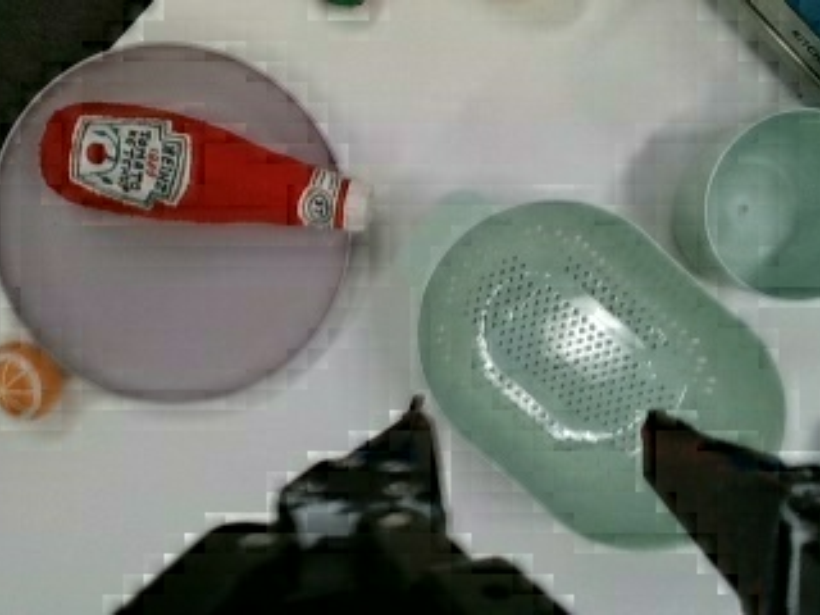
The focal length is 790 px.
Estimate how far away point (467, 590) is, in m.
0.09
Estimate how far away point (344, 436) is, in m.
0.57
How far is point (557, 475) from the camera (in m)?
0.53
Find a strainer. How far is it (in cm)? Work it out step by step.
Pixel: (590, 334)
Edges: (501, 468), (681, 268)
Size in the image = sqrt((681 - 501)**2 + (468 - 268)**2) = 269 px
Actual size ~ 17.9 cm
Distance = focal length * actual size / size in the image = 790 * 17.9 / 269 = 52.6 cm
